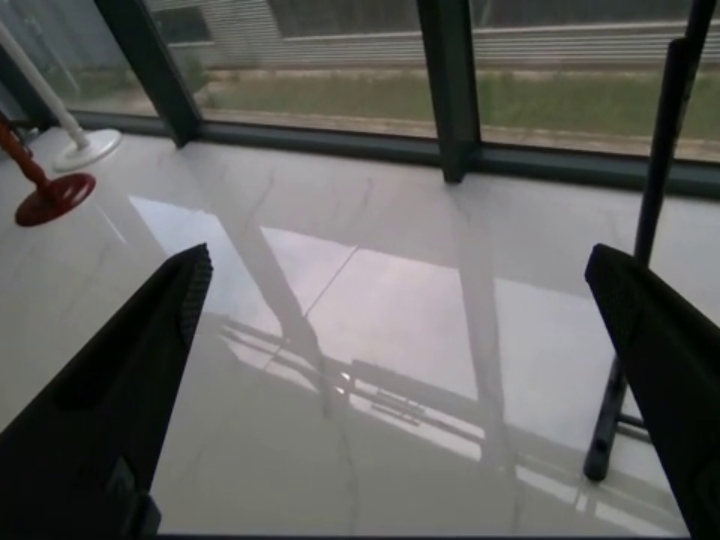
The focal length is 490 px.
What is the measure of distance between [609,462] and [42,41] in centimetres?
326.0

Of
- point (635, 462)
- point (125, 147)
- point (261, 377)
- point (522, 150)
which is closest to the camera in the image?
point (635, 462)

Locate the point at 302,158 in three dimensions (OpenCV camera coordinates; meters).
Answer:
(-0.239, -0.461, 2.028)

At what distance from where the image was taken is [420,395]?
45.60 inches

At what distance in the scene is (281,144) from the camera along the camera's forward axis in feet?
6.92

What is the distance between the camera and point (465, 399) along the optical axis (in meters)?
1.13

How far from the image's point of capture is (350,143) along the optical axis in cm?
193.3

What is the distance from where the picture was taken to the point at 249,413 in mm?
1230

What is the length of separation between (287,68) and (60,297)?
1.21m

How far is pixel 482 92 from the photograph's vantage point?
1614mm

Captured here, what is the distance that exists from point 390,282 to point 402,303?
91mm

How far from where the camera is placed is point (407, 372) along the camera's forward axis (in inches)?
47.62

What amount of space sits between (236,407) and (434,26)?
1159mm

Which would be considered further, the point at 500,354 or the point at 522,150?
the point at 522,150

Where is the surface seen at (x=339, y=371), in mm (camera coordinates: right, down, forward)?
(-52, 260, 1257)

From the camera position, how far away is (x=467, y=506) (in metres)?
0.96

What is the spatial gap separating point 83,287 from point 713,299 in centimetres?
193.3

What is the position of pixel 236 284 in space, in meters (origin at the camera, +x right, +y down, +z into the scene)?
(-0.399, 0.047, 1.582)

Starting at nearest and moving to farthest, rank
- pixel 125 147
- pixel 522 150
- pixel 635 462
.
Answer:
1. pixel 635 462
2. pixel 522 150
3. pixel 125 147

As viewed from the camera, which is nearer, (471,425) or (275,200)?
(471,425)

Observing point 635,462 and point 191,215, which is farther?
point 191,215

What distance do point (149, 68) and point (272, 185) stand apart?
0.86 m

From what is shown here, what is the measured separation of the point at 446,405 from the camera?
112.5cm
